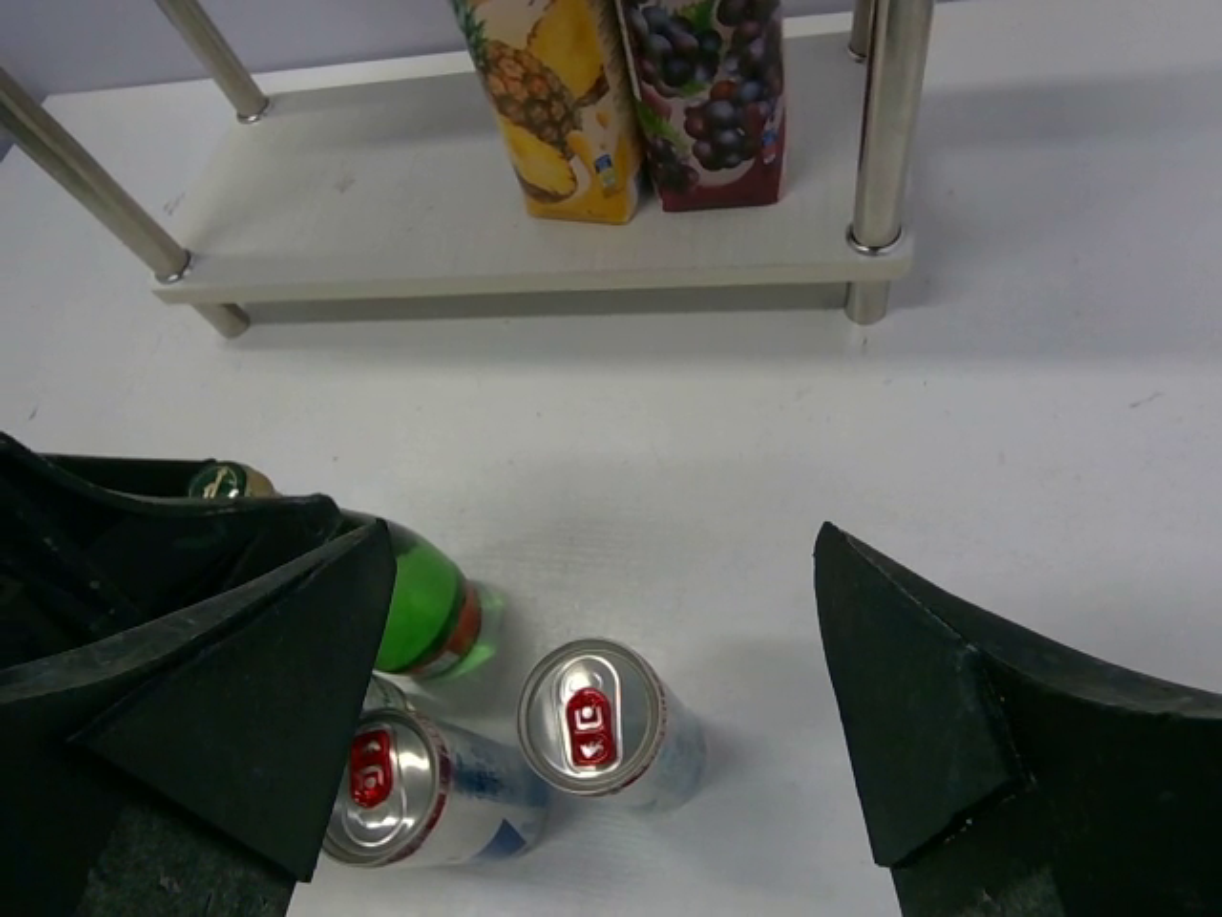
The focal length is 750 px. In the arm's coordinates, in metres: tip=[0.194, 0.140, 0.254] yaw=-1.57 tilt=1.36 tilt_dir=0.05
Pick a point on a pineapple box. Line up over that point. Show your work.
Pineapple box: pixel (552, 96)
Spot straight below the gripper: (727, 726)
Gap right in the image ≈ -0.056 m
Gap up in the image ≈ 0.278 m
Image right, in the arm's axes = (cos(yaw), sin(yaw)) = (cos(-1.57), sin(-1.57)) = (0.001, -1.000)
Image up, in the arm's axes = (-sin(yaw), cos(yaw)) = (1.000, 0.001)
Move = gap right * image right + gap up * image up = -0.056 * (0.001, -1.000) + 0.278 * (1.000, 0.001) = (0.278, 0.056) m
Target = tip + move = (0.194, 0.140) + (0.278, 0.056) = (0.472, 0.196) m
Distance to move = sqrt(0.278^2 + 0.056^2) = 0.284 m
Lined up already (within 0.02 m)? 0.284 >= 0.02, so no
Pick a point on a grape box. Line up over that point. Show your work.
Grape box: pixel (713, 96)
Spot straight below the gripper: (727, 726)
Gap right in the image ≈ 0.022 m
Gap up in the image ≈ 0.275 m
Image right, in the arm's axes = (cos(yaw), sin(yaw)) = (cos(-1.57), sin(-1.57)) = (0.001, -1.000)
Image up, in the arm's axes = (-sin(yaw), cos(yaw)) = (1.000, 0.001)
Move = gap right * image right + gap up * image up = 0.022 * (0.001, -1.000) + 0.275 * (1.000, 0.001) = (0.275, -0.022) m
Target = tip + move = (0.194, 0.140) + (0.275, -0.022) = (0.469, 0.118) m
Distance to move = sqrt(0.275^2 + (-0.022)^2) = 0.276 m
Lined up already (within 0.02 m)? 0.276 >= 0.02, so no
